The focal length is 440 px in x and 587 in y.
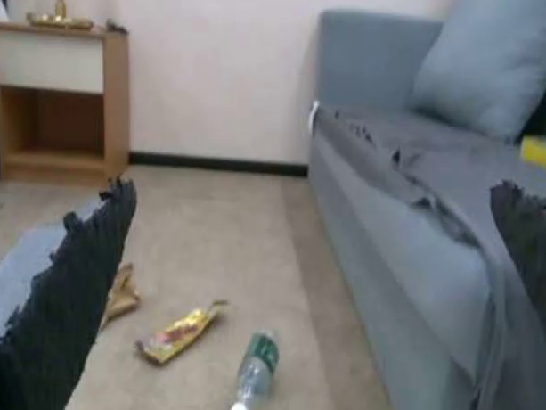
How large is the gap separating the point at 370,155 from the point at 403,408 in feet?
1.364

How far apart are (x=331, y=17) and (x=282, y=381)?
1.310m

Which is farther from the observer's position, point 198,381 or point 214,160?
point 214,160

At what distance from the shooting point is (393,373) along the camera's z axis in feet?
2.525

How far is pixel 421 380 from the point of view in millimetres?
661

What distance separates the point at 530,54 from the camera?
1199mm

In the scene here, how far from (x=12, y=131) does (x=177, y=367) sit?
1250 mm

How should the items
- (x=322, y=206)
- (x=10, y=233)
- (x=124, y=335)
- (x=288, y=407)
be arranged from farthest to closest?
(x=322, y=206)
(x=10, y=233)
(x=124, y=335)
(x=288, y=407)

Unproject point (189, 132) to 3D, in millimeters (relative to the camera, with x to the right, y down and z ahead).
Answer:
(-382, -249, 1992)

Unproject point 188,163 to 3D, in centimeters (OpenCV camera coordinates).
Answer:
(-39.1, -14.4, 201.9)

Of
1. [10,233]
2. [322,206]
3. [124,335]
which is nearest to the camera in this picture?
[124,335]

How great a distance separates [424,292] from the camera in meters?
0.619

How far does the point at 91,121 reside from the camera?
1.891 m

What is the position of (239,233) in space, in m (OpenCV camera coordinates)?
(-0.110, 0.070, 1.434)

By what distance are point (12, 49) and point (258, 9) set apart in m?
0.969

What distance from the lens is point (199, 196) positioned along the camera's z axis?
67.19 inches

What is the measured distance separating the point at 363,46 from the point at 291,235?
74.4 centimetres

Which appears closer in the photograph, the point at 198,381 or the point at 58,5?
the point at 198,381

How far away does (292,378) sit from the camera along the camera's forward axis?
2.788ft

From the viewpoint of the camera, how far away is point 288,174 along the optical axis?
2051mm

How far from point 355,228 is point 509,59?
0.636 m

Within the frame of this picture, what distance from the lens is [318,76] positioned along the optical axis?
72.34 inches

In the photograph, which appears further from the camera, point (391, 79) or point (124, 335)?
point (391, 79)
